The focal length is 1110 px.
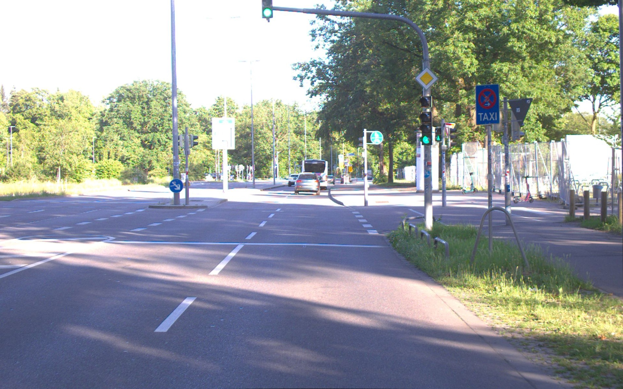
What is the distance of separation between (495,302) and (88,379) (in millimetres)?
6347

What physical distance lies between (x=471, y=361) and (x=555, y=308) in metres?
3.33

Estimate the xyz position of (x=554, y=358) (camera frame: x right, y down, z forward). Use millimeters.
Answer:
(2056, 1402, 9337)

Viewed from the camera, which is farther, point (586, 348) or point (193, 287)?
point (193, 287)

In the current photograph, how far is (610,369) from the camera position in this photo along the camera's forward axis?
8.67m

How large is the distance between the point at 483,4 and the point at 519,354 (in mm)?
67594

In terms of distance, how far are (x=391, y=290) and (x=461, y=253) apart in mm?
4341

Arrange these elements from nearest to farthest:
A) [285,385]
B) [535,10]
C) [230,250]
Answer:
[285,385], [230,250], [535,10]

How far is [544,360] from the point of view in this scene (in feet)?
30.3

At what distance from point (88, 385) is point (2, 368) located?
100 centimetres

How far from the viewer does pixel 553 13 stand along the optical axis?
71607 mm

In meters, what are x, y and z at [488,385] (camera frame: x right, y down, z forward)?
(1.33, 1.44, 8.26)

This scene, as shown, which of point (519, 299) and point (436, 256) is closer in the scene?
point (519, 299)

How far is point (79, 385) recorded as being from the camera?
7896 mm

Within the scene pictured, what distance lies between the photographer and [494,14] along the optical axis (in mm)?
72797

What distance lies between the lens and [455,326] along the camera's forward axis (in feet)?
36.8

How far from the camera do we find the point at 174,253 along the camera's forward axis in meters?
20.3

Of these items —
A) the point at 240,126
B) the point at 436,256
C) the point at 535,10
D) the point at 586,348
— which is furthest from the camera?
the point at 240,126

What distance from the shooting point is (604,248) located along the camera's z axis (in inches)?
806

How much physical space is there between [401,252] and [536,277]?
659 centimetres

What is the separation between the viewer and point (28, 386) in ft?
26.0

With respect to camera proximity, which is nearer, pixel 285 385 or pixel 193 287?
pixel 285 385

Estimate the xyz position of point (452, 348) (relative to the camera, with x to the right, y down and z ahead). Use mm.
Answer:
(1270, 1396, 9886)
